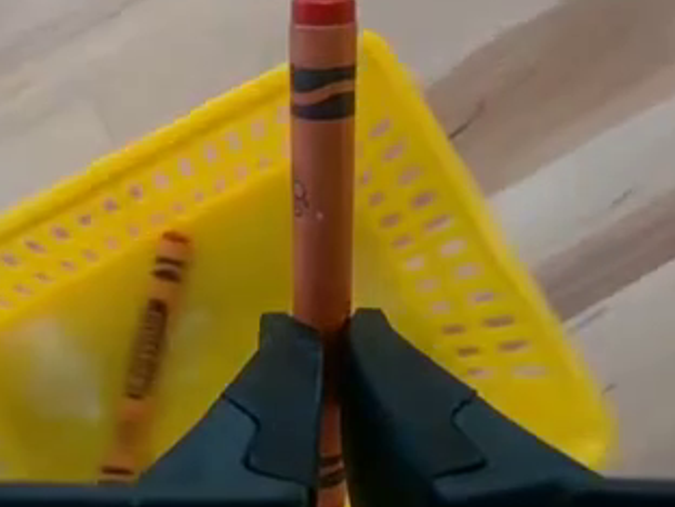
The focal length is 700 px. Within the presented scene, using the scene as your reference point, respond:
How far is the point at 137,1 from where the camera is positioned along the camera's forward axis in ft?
0.71

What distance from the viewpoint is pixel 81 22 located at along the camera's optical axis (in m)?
0.21

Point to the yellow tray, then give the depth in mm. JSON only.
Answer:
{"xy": [477, 293], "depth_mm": 180}

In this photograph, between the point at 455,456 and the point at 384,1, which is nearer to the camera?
the point at 455,456

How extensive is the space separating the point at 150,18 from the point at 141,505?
20.9 centimetres

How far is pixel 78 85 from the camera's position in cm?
21.2

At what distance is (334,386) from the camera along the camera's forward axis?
0.09 m

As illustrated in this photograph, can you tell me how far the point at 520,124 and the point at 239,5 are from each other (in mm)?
98

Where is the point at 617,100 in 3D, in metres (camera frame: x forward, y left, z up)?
(0.233, -0.089, 0.049)

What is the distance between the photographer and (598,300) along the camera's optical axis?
226mm

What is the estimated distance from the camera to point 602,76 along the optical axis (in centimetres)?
23.3

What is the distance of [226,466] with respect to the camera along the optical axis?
6.0cm

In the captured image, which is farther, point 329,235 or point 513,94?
point 513,94

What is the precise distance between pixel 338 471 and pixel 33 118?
0.17m

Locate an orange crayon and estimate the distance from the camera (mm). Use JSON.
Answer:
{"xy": [319, 154], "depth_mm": 87}

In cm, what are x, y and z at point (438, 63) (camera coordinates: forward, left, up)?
(22.7, -3.2, 6.1)

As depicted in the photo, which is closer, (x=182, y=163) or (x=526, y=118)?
(x=182, y=163)

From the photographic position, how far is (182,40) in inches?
8.56

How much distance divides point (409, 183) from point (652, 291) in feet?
0.32
